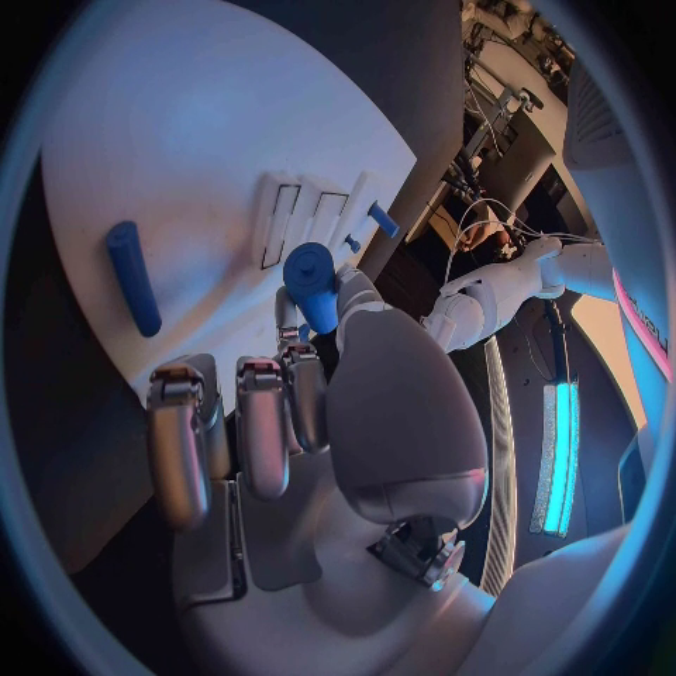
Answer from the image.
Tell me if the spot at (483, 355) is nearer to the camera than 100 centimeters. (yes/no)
No.
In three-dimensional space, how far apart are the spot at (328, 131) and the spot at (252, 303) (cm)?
Around 13.5 centimeters, point to point.
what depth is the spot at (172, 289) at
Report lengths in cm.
It's about 8.9 centimeters away.
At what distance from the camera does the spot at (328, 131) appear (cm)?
Roughly 10.3 centimeters.
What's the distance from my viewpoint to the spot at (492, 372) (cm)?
Around 211.4 centimeters.
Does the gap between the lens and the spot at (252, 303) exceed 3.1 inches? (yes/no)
Yes.
